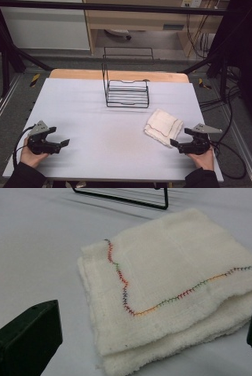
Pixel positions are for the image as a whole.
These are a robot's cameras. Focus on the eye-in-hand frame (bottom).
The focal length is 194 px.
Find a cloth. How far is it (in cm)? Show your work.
Location: (179, 288)
Edge pixels: (90, 317), (250, 252)
Size in the image = √((250 − 90)² + (317 − 252)²) = 173 px
Actual size ≈ 14.2 cm
Distance from the camera = focal length × actual size / size in the image = 194 × 14.2 / 173 = 15.9 cm
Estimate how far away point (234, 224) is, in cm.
20.9
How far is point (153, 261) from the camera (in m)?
0.176
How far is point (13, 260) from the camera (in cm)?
24.9
